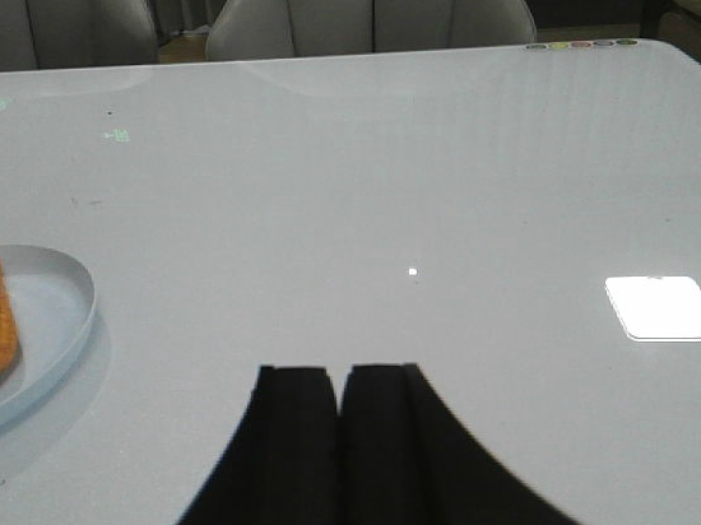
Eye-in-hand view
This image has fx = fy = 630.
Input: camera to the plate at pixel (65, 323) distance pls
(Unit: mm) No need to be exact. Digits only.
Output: 393
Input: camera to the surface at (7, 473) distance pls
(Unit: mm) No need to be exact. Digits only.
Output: 301
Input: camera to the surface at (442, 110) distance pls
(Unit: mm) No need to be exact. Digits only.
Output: 658
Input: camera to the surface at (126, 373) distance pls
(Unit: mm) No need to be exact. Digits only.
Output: 354
